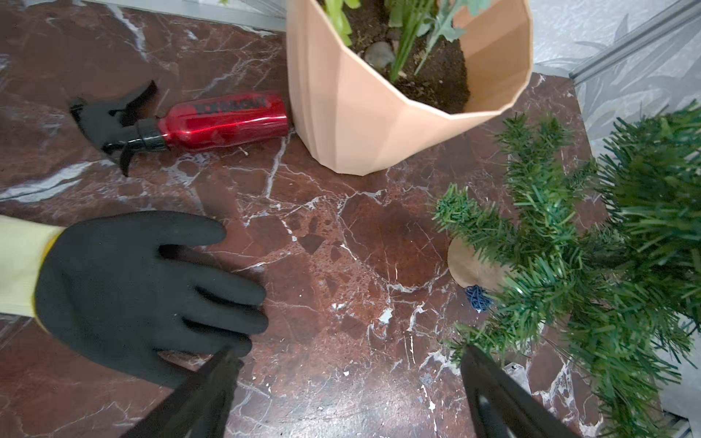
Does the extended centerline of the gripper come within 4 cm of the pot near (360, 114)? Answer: nope
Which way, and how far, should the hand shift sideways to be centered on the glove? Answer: 18.2 cm left
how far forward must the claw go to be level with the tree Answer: around 10.6 cm
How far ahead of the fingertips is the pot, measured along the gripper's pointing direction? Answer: around 12.5 cm
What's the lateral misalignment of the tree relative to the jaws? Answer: 21.9 cm right
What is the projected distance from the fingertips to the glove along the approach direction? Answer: around 9.5 cm
